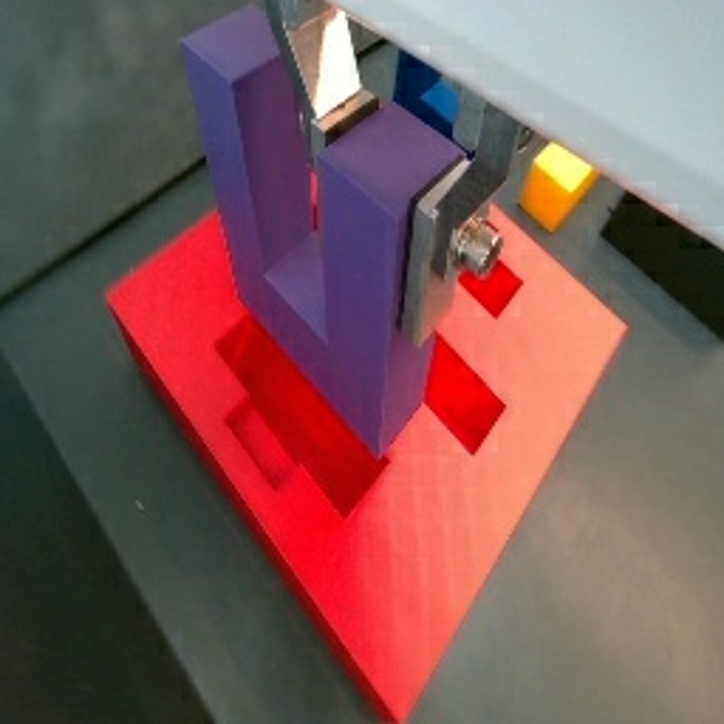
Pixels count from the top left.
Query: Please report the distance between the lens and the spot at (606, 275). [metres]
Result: approximately 0.375 metres
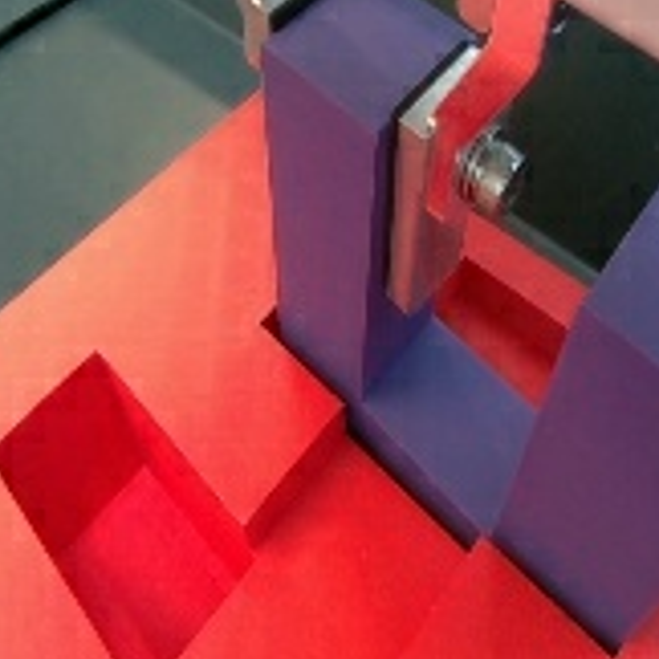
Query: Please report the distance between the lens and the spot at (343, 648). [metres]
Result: approximately 0.138 metres
